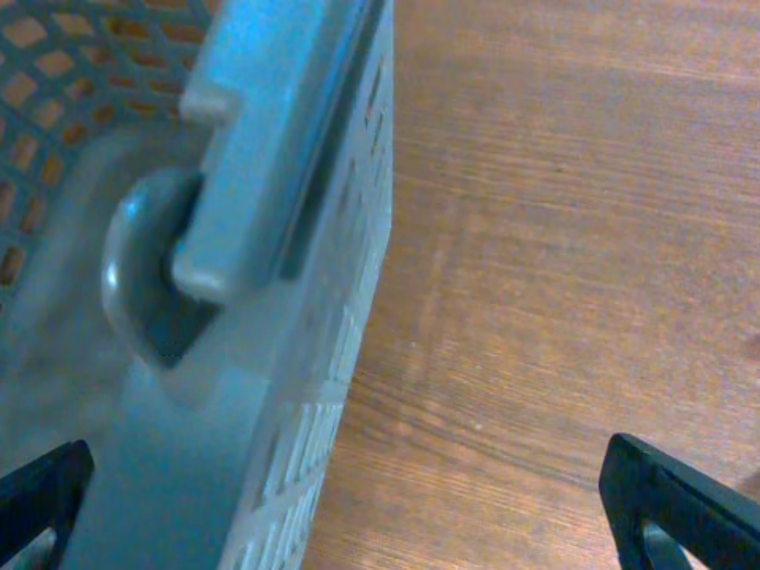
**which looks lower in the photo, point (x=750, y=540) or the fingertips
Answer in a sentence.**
Point (x=750, y=540) is lower in the photo.

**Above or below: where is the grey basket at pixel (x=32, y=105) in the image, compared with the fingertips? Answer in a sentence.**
In the image, the grey basket at pixel (x=32, y=105) is above the fingertips.

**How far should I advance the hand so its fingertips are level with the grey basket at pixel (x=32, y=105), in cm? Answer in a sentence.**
The forward distance from the fingertips along the approach axis to the grey basket at pixel (x=32, y=105) is 27.6 cm.

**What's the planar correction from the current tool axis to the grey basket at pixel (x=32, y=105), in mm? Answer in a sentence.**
To center the grey basket at pixel (x=32, y=105) on the tool axis, the gripper moves 208 mm left and 32 mm up.

